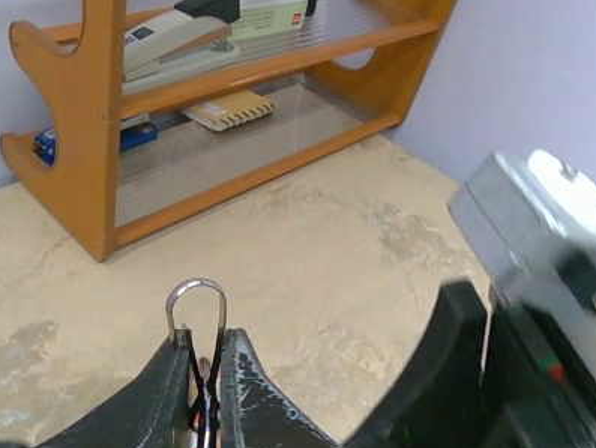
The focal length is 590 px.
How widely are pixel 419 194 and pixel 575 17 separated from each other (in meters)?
0.24

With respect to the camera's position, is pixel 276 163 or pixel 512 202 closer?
pixel 512 202

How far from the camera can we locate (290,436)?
0.08 m

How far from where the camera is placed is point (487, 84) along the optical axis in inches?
29.18

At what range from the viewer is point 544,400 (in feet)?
0.60

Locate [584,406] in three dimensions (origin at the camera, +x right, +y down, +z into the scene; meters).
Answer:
(0.085, 0.054, 0.179)

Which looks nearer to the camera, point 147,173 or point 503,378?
point 503,378

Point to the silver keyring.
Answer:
(197, 304)

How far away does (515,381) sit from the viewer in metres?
0.20

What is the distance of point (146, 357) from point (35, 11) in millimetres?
343

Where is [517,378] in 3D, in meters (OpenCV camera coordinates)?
(0.072, 0.051, 0.197)

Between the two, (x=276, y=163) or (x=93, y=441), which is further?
(x=276, y=163)

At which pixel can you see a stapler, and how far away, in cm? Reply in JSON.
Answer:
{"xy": [204, 21], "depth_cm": 49.7}

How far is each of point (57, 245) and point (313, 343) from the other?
25.2cm

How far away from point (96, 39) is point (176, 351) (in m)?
0.33

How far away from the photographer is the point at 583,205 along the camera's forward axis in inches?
6.09

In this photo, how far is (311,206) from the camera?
25.73 inches

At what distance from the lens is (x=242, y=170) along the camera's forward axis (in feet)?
2.22

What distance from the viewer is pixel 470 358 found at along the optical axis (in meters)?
0.21
